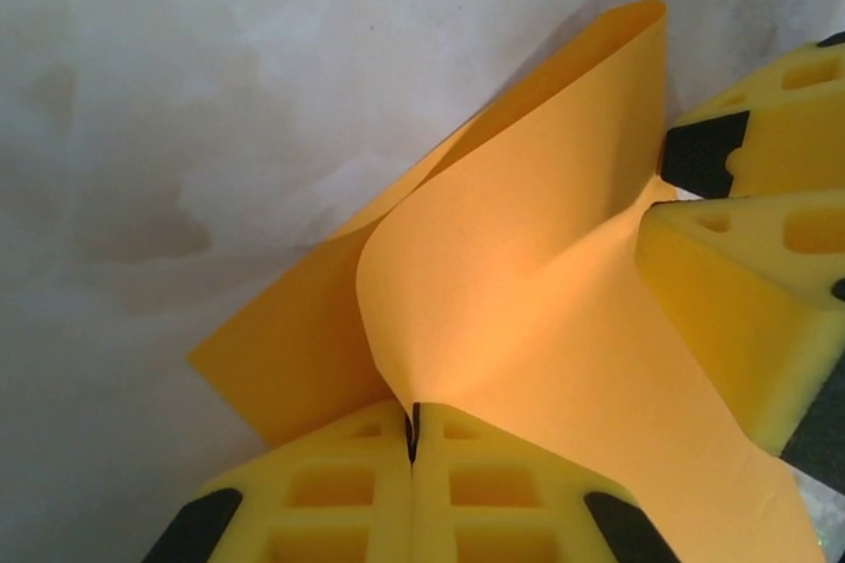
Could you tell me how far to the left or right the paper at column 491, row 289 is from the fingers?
14mm to the right
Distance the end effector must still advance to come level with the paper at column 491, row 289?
16mm
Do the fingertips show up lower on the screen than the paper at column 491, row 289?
yes
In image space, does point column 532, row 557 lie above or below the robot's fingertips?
below
